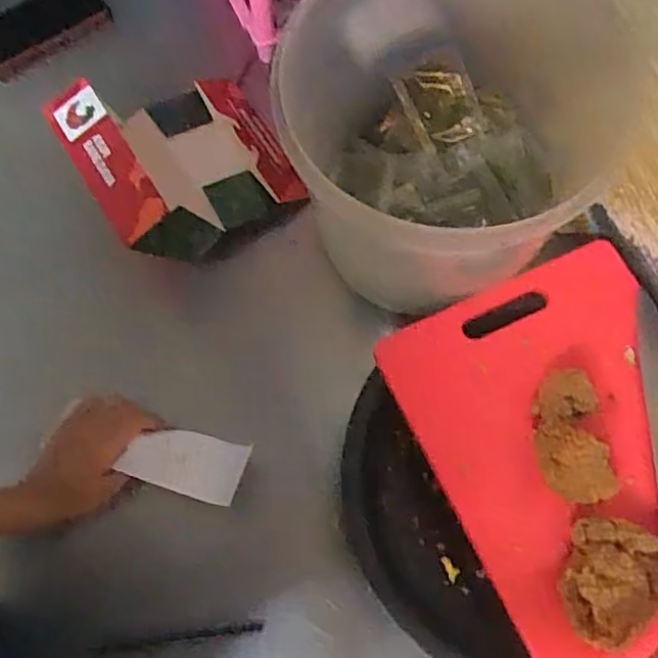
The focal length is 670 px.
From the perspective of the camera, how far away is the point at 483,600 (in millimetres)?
542

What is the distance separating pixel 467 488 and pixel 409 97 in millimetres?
374

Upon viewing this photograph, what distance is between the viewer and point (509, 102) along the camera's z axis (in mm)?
634

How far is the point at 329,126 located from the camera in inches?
26.74

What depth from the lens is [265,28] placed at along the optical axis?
2.295 ft

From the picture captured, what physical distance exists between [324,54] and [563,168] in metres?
0.267

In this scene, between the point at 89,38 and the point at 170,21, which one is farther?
the point at 170,21

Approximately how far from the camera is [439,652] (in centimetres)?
52.4

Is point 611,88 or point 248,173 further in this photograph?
point 248,173

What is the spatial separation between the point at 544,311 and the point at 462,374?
0.095m

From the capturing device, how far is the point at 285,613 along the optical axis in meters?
0.599

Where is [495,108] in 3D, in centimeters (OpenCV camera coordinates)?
(15.9, -21.0, 64.0)

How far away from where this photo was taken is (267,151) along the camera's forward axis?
0.710 m

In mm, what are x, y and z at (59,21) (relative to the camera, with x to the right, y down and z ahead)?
(-339, -387, 844)

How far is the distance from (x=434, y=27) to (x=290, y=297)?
31.7 cm

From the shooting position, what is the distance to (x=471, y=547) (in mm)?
554

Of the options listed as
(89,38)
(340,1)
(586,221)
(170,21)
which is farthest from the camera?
(170,21)

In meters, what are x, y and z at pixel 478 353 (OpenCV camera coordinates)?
(0.130, 0.021, 0.583)

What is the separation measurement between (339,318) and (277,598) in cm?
27.4

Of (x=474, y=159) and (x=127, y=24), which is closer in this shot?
(x=474, y=159)

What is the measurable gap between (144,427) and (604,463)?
0.392 metres

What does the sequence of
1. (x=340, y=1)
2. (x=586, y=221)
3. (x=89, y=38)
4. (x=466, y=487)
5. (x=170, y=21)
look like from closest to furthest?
(x=466, y=487) < (x=586, y=221) < (x=340, y=1) < (x=89, y=38) < (x=170, y=21)

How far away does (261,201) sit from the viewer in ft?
2.243
